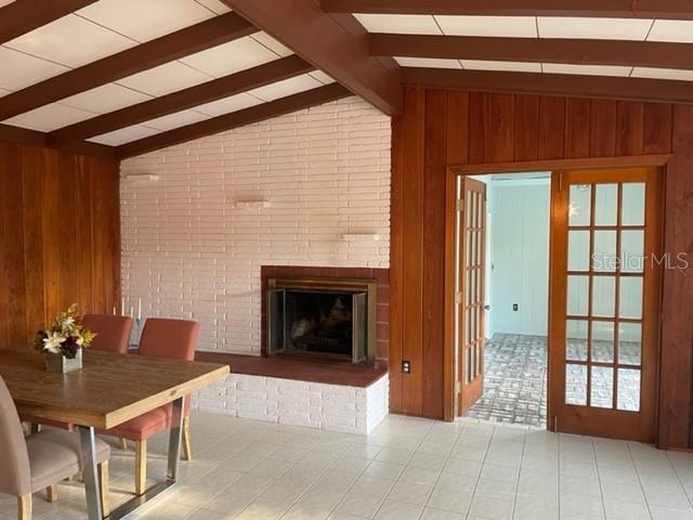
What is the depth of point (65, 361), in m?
2.850
